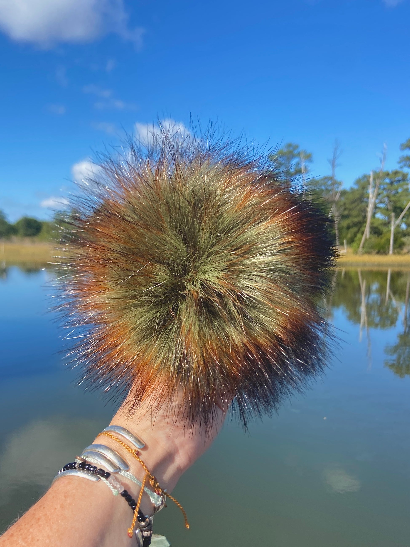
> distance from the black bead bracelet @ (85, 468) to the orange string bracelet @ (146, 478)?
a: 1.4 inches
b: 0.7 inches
a
